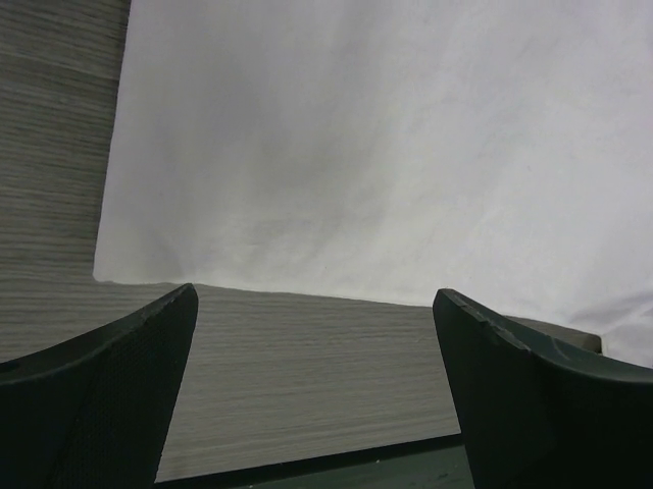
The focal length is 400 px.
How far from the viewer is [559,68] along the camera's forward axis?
181 millimetres

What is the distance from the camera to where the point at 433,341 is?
263 mm

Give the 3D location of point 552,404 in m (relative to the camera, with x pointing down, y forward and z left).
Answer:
(0.030, 0.075, -0.043)

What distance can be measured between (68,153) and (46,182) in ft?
0.044

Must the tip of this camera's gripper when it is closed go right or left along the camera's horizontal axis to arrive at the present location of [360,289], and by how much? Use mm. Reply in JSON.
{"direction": "right", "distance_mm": 21}

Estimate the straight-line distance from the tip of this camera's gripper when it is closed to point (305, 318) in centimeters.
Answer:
6.6

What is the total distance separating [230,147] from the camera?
149mm

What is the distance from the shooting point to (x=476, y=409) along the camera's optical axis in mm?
110

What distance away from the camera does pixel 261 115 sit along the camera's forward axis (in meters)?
0.147

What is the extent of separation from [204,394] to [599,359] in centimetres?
19.1

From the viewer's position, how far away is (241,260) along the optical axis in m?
0.178

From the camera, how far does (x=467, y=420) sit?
0.117 m

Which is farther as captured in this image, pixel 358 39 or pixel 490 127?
pixel 490 127

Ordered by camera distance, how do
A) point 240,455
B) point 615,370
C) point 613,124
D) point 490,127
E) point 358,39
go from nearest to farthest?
point 615,370 → point 358,39 → point 490,127 → point 613,124 → point 240,455

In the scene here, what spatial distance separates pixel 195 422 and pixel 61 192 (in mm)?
149

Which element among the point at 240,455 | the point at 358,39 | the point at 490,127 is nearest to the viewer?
the point at 358,39

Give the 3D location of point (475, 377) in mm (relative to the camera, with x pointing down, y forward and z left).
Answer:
(36, 110, -41)

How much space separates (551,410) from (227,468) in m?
0.245

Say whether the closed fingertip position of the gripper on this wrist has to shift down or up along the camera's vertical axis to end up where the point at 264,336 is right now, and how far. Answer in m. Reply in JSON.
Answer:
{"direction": "down", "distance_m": 0.029}

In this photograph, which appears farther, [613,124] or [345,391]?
[345,391]

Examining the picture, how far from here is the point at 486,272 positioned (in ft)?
0.796

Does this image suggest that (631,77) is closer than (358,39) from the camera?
No

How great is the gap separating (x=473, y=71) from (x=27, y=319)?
0.209m

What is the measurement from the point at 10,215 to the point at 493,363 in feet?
0.525

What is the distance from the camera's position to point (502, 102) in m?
0.180

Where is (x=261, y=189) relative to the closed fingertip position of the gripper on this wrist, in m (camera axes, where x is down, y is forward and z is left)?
(-0.041, 0.014, 0.023)

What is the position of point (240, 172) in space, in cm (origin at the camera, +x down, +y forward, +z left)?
(-2.9, 15.6, 3.4)
